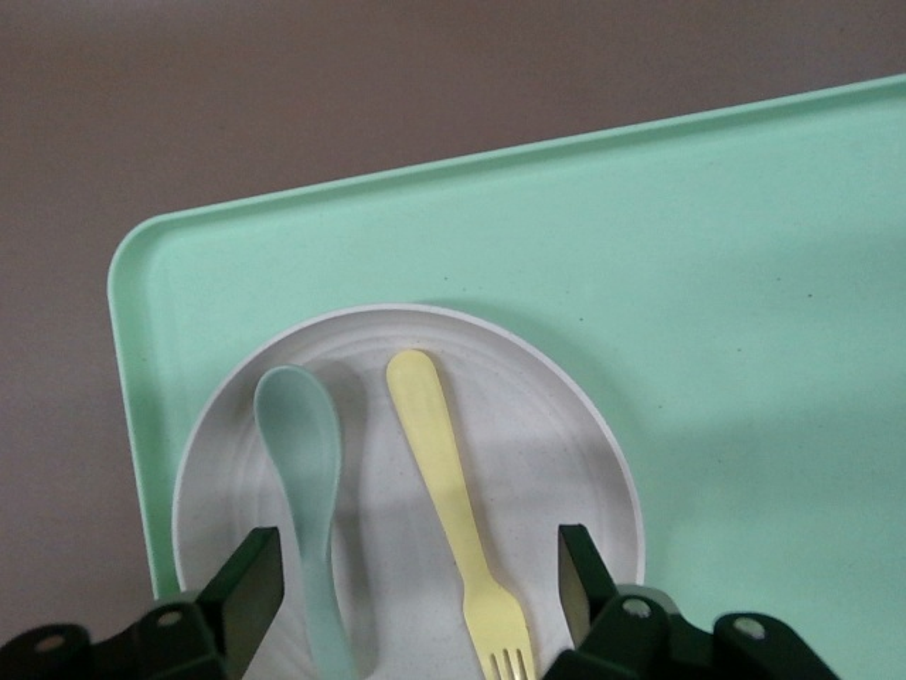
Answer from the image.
Operator: To tow the fork at (453, 502) over to the spoon at (305, 496), which way should the robot drag it, right or left?
Robot: Left
Operator: A cursor meant for the spoon at (305, 496) was placed on the fork at (453, 502) by mistake. Which direction, as seen in this photo, corrects it: right or left?
Robot: Left
